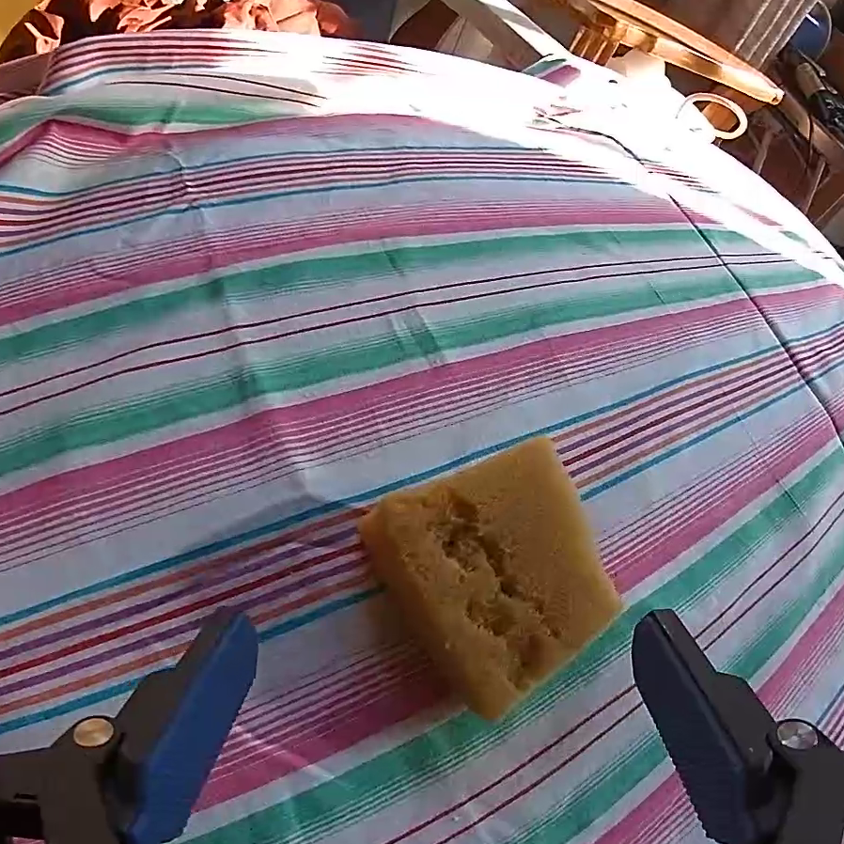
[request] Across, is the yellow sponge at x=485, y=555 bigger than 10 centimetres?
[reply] no
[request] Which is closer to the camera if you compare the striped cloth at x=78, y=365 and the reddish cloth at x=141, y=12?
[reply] striped cloth
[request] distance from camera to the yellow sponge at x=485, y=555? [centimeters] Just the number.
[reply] 15.9
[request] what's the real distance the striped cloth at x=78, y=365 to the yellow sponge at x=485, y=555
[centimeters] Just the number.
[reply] 15.3
